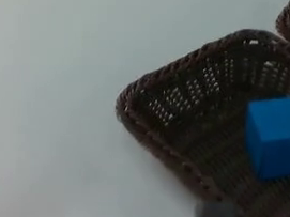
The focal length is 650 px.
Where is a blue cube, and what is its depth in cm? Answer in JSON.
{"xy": [281, 136], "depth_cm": 54.6}
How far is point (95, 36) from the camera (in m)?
0.780
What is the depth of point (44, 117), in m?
0.671
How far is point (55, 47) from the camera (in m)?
0.764
